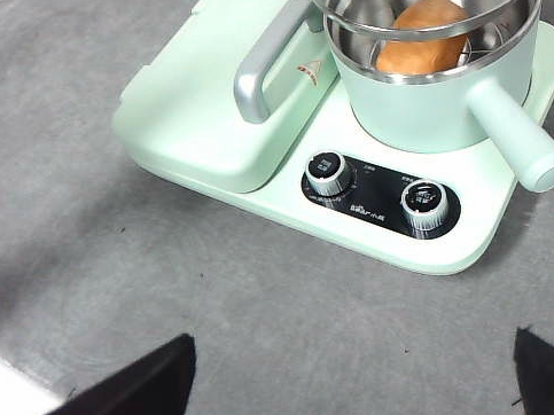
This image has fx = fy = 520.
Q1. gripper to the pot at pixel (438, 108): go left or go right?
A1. right

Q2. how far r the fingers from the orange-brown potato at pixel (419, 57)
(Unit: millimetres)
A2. 279 millimetres

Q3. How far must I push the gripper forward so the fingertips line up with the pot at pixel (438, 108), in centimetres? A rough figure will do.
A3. 27 centimetres

